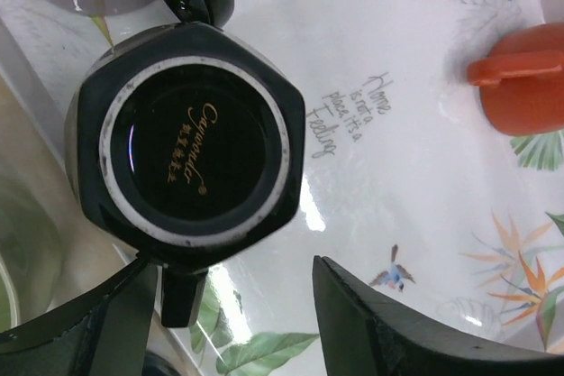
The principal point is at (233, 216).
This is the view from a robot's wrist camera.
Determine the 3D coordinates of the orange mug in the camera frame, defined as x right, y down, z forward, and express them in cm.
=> [16.5, -7.6, 20.9]
